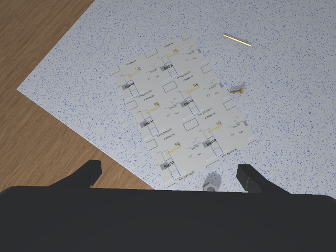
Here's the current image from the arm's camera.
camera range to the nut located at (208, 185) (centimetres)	29.8
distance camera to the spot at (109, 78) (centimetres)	36.6
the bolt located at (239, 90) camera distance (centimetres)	33.9
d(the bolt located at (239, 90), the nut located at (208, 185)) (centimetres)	20.8
